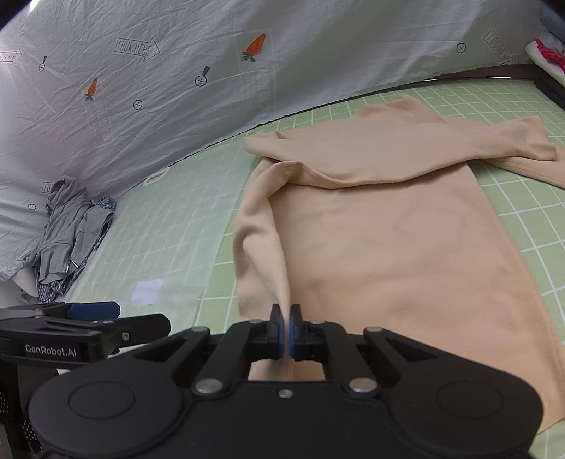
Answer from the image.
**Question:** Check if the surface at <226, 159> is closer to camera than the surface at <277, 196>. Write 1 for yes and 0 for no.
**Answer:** 0

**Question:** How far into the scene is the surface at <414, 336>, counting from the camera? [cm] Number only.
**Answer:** 16.9

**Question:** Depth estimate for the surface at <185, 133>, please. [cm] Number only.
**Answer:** 58.0

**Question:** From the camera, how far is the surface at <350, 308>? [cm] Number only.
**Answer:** 20.3

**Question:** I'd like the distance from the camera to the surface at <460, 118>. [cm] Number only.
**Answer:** 32.3

